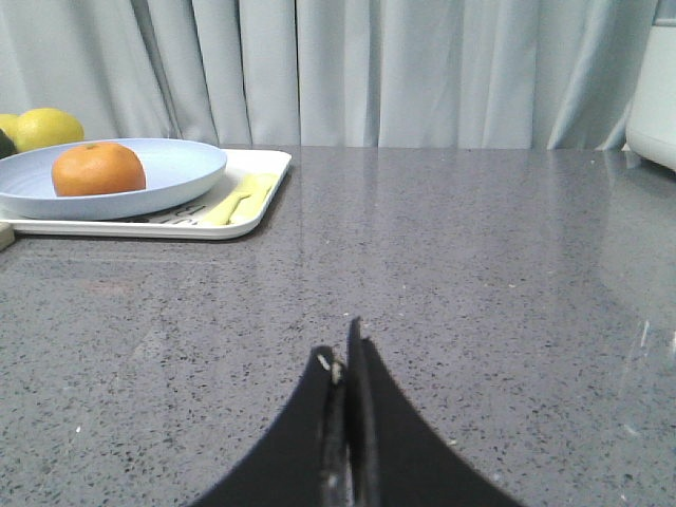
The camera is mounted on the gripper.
(1) What's the depth of pixel (563,104) in this frame?
Solution: 70.0 cm
(2) Need depth of pixel (638,112) from the camera.
Solution: 61.8 cm
(3) Estimate, in the real 3D scene, the distance from pixel (563,104) to pixel (488,113).
Solution: 9.9 cm
(4) Depth reading at pixel (488,113)?
Solution: 70.6 cm
(5) What is the true 3D distance from pixel (481,293) to pixel (638,112)?
Solution: 42.0 cm
(6) What depth does the camera see pixel (481,293) at?
Solution: 34.6 cm
(7) i need the depth for pixel (199,93)
Solution: 74.4 cm
